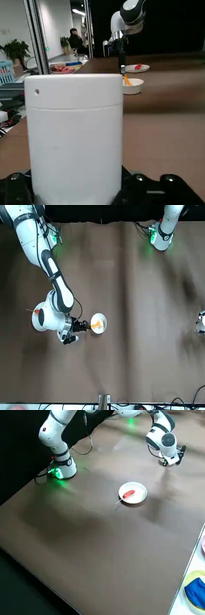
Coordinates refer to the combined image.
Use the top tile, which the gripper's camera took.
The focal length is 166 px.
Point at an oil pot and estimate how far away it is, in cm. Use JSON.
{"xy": [74, 136], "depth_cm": 8.3}
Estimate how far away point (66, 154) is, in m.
0.086
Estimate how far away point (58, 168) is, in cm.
8.8
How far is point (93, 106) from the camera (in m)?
0.082
